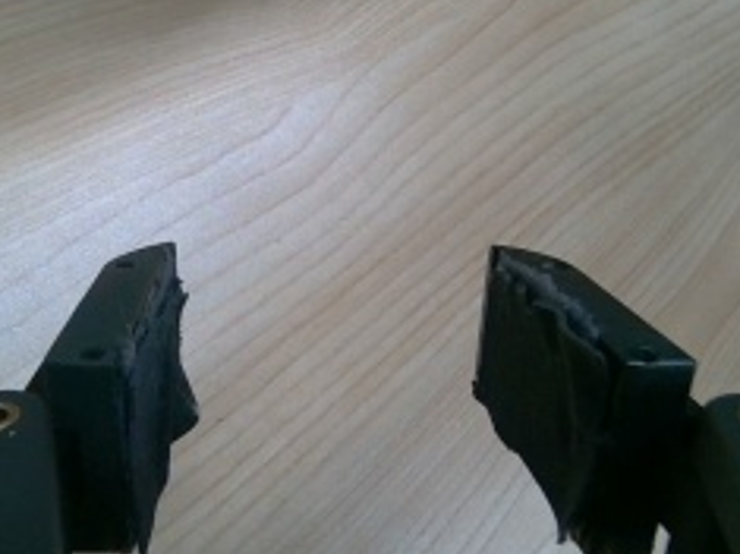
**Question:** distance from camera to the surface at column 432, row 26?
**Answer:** ~234 mm

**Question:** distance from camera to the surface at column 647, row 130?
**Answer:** ~272 mm

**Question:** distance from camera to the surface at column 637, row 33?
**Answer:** ~290 mm

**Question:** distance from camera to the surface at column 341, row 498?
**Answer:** ~165 mm

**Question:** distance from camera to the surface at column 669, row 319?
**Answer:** ~243 mm

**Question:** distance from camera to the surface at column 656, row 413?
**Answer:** ~78 mm

